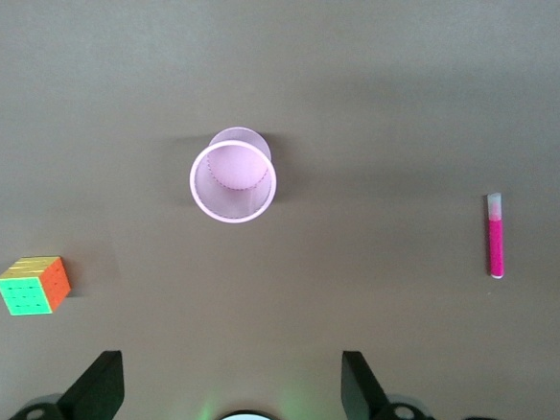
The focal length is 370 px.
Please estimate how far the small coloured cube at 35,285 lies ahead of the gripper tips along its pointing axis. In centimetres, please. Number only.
32.7
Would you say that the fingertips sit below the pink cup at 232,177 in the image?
yes
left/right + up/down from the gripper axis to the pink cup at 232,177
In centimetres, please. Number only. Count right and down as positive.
-2.0, -10.7
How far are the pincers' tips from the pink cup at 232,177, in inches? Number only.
13.5
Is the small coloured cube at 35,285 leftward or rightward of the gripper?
left
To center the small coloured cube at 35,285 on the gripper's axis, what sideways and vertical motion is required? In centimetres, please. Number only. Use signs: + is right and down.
-28.6, 3.5
